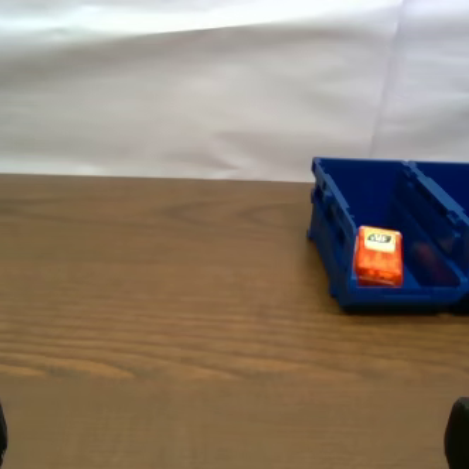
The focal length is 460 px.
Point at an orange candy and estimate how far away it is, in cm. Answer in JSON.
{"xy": [377, 245], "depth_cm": 39.4}
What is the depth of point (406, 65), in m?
0.54
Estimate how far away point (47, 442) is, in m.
0.28
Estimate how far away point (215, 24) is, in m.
0.52
